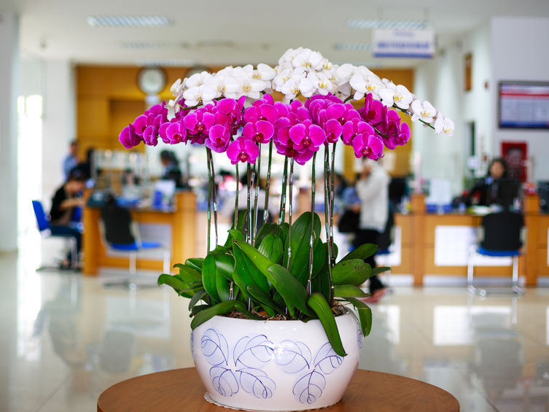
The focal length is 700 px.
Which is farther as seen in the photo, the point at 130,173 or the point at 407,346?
the point at 130,173

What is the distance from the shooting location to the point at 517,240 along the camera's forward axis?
7.26 meters

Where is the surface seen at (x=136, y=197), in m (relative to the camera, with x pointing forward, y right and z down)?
(9.12, -1.80, -0.11)

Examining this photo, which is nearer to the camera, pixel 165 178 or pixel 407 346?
pixel 407 346

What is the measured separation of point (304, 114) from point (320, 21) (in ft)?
32.1

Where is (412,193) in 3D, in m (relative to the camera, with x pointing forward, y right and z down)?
(7.99, 1.58, -0.14)

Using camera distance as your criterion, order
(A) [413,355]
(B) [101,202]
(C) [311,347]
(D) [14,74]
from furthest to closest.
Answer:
(D) [14,74] > (B) [101,202] > (A) [413,355] > (C) [311,347]

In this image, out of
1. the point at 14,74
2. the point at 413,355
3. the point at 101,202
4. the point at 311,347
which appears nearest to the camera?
the point at 311,347

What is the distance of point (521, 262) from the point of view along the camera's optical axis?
26.1 ft

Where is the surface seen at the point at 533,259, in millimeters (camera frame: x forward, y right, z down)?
(7937, 2955, 616)

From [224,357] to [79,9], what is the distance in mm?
9750

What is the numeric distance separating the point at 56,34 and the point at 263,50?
12.8 ft

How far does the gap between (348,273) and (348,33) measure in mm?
10559

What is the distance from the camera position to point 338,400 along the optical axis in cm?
152

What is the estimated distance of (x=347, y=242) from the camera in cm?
765

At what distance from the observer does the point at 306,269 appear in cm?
156

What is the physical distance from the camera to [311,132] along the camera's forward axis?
138cm

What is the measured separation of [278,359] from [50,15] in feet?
34.3

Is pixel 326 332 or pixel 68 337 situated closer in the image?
pixel 326 332

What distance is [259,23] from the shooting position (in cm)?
1113

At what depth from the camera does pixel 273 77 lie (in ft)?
5.05

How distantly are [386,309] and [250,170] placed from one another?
4770mm

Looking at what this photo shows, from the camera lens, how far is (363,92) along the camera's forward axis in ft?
4.93
